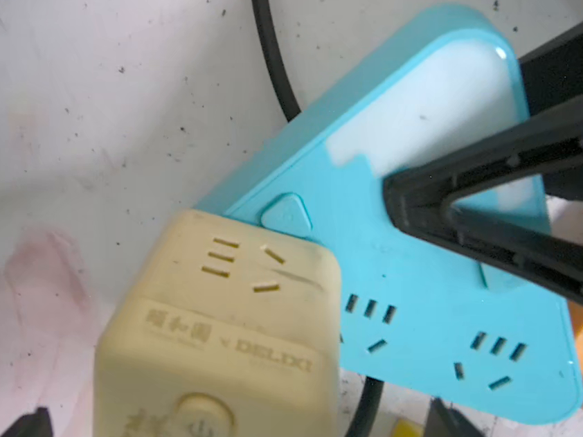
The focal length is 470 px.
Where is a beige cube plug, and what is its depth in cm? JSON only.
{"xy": [218, 372], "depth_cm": 10.0}
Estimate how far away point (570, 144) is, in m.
0.107
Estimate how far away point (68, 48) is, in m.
0.203
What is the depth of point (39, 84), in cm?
20.1
